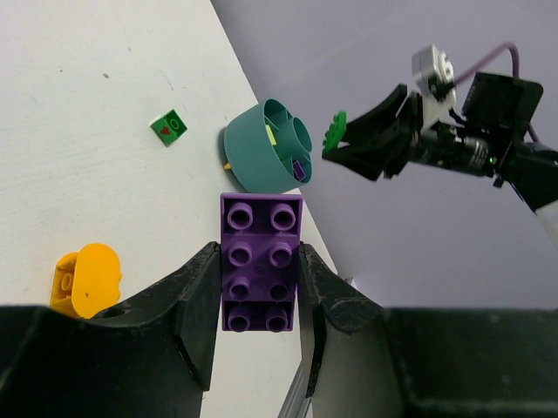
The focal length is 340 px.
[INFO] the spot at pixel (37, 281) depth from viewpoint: 10.4 in.
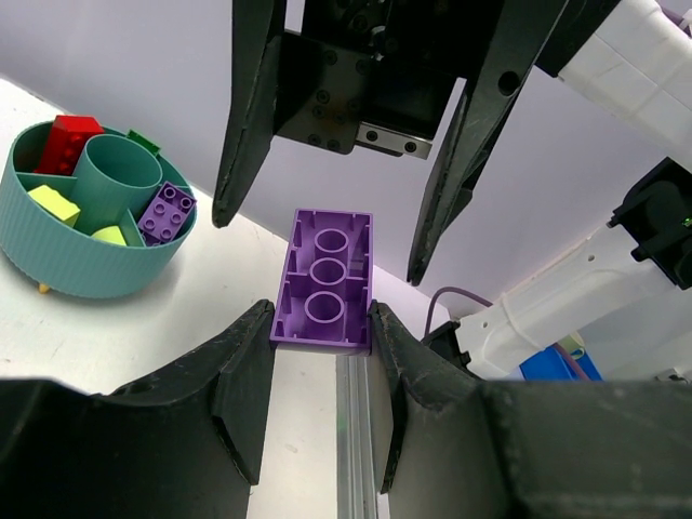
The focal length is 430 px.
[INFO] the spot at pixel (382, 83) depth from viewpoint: 7.4 in.
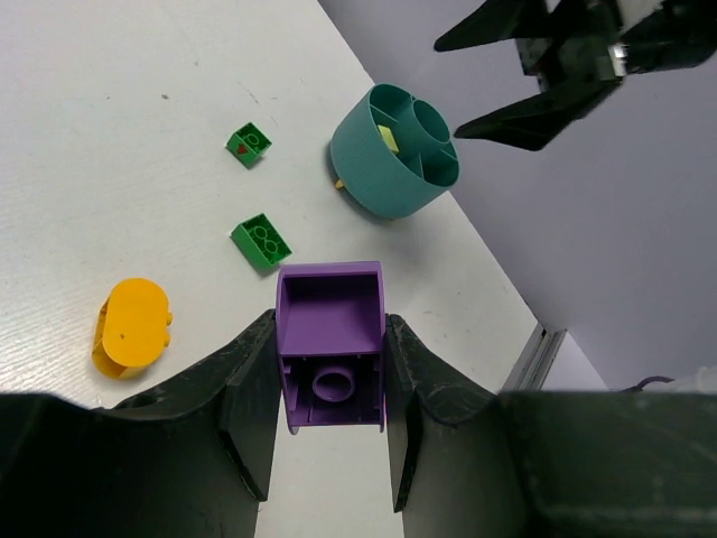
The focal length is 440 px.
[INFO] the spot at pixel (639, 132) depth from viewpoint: 23.4 in.
